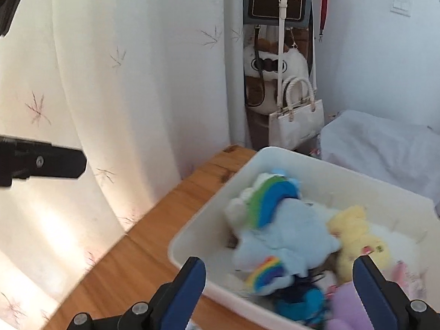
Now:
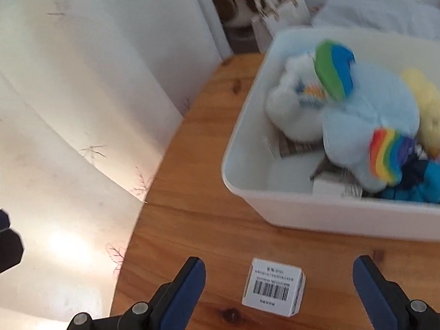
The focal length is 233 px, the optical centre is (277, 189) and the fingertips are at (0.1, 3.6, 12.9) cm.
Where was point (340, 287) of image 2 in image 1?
out of view
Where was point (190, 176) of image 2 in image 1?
[162, 232]
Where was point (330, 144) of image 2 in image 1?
[235, 256]
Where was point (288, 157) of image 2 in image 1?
[231, 249]
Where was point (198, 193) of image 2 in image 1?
[162, 247]
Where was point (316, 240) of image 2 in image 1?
[222, 313]
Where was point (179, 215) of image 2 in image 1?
[144, 255]
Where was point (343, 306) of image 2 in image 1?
out of view
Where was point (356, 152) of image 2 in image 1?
[249, 267]
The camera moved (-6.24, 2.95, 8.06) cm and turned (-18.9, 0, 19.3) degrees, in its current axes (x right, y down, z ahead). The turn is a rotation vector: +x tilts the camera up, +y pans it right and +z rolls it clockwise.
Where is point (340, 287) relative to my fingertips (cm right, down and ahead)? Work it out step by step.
Match in image 1: out of view, so can't triangulate
Depth ≈ 18.2 cm
Right of the camera ≈ 5.4 cm
Down from the camera ≈ 8.5 cm
From the fingertips = (right, down, depth) − fingertips = (5.4, 8.5, 18.2) − (0.1, 3.6, 12.9) = (5.3, 4.9, 5.3) cm
Is that point where the fingertips would close? no
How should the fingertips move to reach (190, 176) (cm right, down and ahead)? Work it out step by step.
Match in image 1: (162, 232)
Lens distortion: too large to triangulate
Depth ≈ 26.1 cm
Right of the camera ≈ -10.3 cm
Down from the camera ≈ -1.5 cm
From the fingertips = (right, down, depth) − fingertips = (-10.3, -1.5, 26.1) − (0.1, 3.6, 12.9) = (-10.4, -5.1, 13.2) cm
Is that point where the fingertips would close? no
